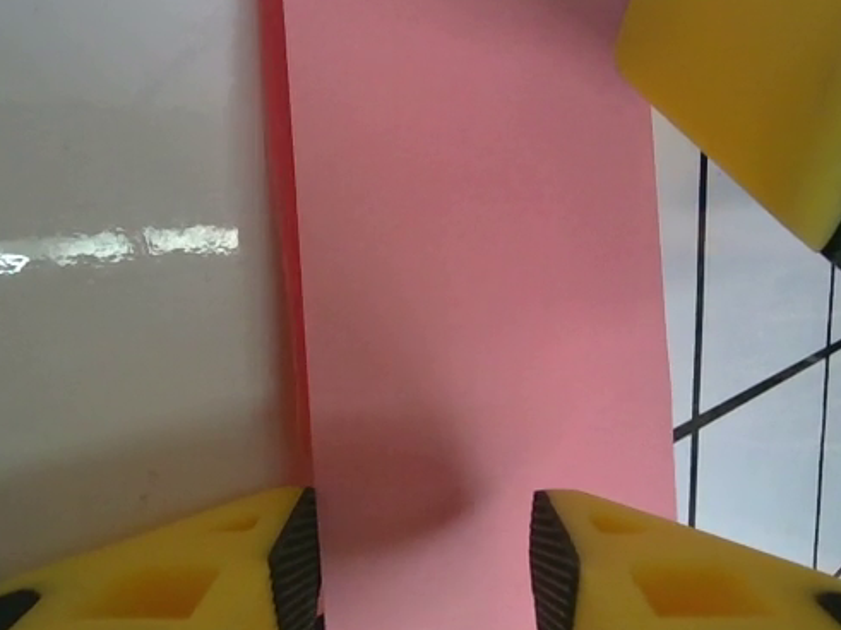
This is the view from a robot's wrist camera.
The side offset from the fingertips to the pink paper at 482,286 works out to 10 millimeters right.
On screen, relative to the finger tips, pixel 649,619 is lower.
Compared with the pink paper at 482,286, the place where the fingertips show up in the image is lower.
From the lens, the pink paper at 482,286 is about 117 millimeters away.
